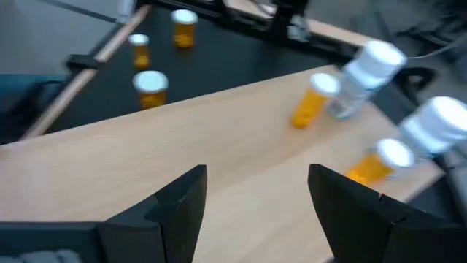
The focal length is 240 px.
How far does the arm still need to advance before the fingertips are even with the white-capped bottle at pixel (x=370, y=70)? Reply in plain English. Around 14.6 cm to go.
How far to go forward till I'm level with the small orange bottle at pixel (x=325, y=87)? Reply in plain English. About 12.2 cm.
How far are the tips of the gripper jaws from the small round white bottle cap at pixel (x=149, y=80)? Reply in plain English. About 31.4 cm.
sideways + vertical offset from gripper axis to the white-capped bottle at pixel (x=370, y=70)
Reply in plain English. The move is 12.5 cm to the right and 3.1 cm up.
